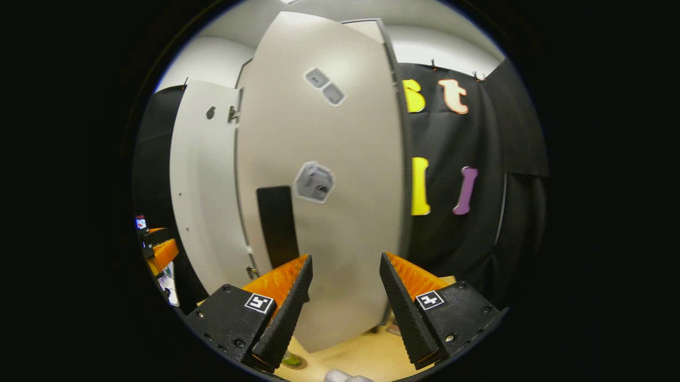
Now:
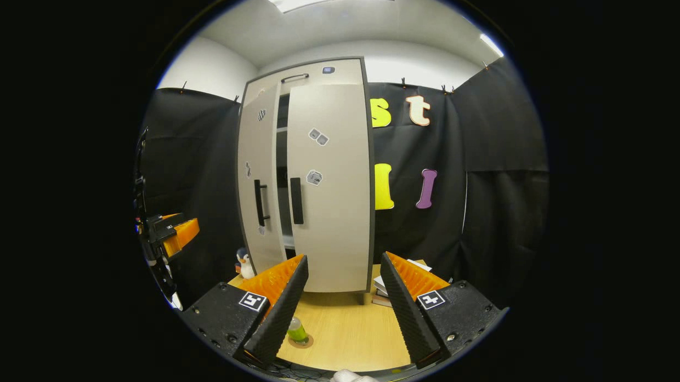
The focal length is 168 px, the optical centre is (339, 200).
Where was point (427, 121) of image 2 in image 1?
[465, 108]
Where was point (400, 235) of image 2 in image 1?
[430, 246]
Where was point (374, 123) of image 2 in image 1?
[408, 108]
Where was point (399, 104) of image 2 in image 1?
[432, 88]
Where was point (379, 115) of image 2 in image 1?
[411, 99]
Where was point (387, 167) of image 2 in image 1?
[424, 162]
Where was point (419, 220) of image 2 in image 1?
[454, 228]
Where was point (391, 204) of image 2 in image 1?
[427, 209]
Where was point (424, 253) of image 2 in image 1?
[453, 266]
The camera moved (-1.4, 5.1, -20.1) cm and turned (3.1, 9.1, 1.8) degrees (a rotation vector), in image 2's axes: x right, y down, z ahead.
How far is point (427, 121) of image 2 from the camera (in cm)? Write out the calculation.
Same point in image 1: (465, 108)
Lens distortion: too large to triangulate
Depth by eye: about 89.9 cm
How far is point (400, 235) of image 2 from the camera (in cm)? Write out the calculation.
Same point in image 1: (430, 246)
Lens distortion: too large to triangulate
Depth by eye: about 106.2 cm
